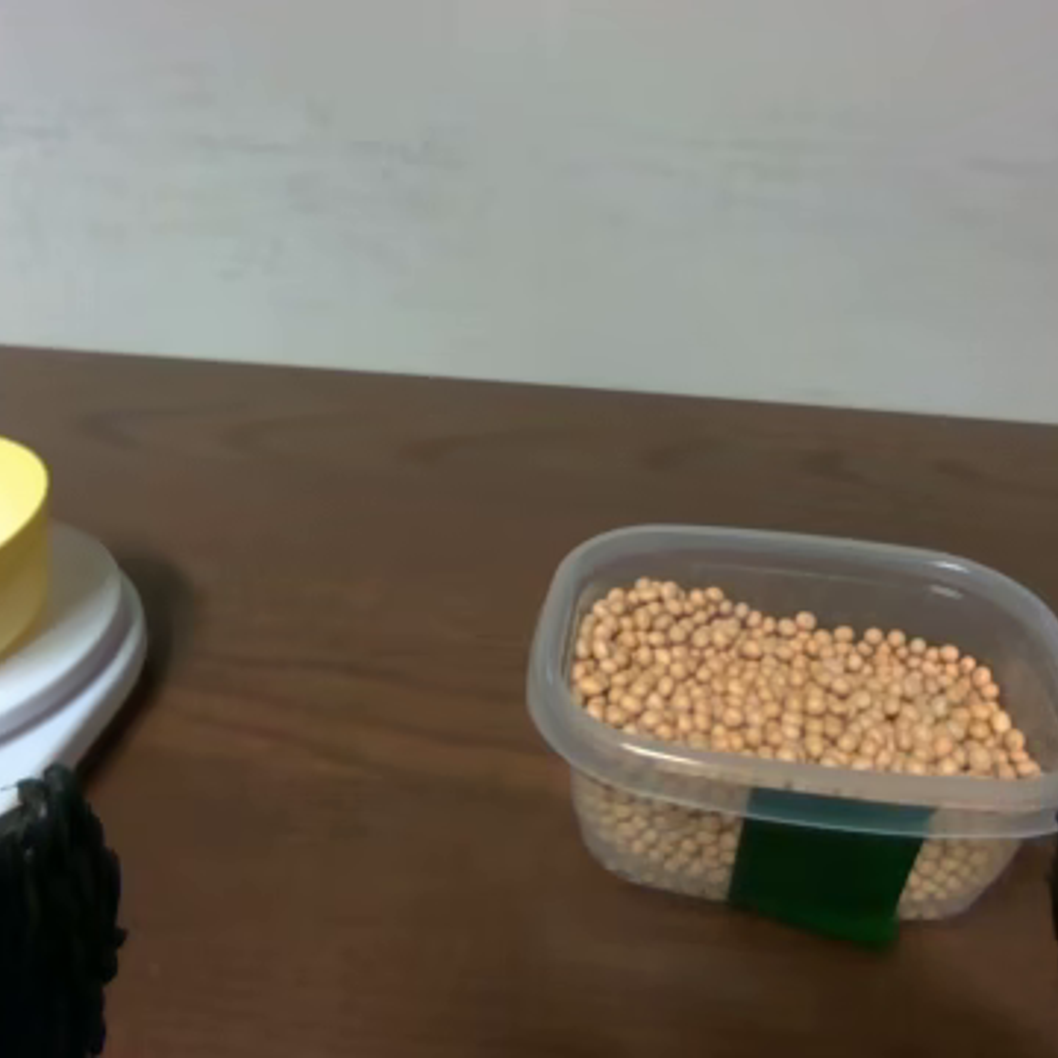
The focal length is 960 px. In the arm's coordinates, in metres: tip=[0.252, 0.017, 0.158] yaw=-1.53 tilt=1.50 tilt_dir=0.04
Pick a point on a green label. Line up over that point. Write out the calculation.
Green label: pixel (821, 877)
Spot straight below the gripper: below the image
Offset right in the image ≈ 0.075 m
Offset up in the image ≈ 0.119 m
Image right, in the arm's axes = (cos(yaw), sin(yaw)) = (cos(-1.53), sin(-1.53)) = (0.041, -0.999)
Image up, in the arm's axes = (-sin(yaw), cos(yaw)) = (0.999, 0.041)
Move = offset right * image right + offset up * image up = 0.075 * (0.041, -0.999) + 0.119 * (0.999, 0.041) = (0.122, -0.070) m
Goal = tip + move = (0.252, 0.017) + (0.122, -0.070) = (0.374, -0.053) m
Distance to move = sqrt(0.122^2 + (-0.070)^2) = 0.141 m
Lined up to begin with (within 0.02 m)? 0.141 >= 0.02, so no
